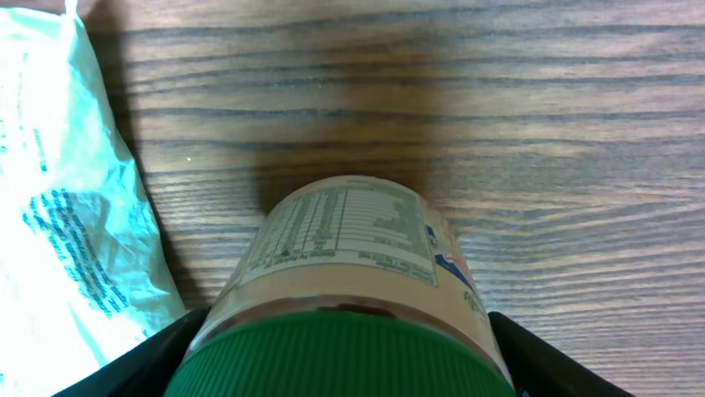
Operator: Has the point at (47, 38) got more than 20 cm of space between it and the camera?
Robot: No
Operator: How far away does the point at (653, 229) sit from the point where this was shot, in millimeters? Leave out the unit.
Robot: 111
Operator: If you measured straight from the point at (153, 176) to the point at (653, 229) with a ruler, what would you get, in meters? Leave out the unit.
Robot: 0.160
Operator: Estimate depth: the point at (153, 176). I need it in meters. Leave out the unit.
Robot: 0.115
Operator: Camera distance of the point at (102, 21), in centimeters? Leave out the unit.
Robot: 9.7
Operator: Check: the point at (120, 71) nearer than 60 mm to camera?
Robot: No
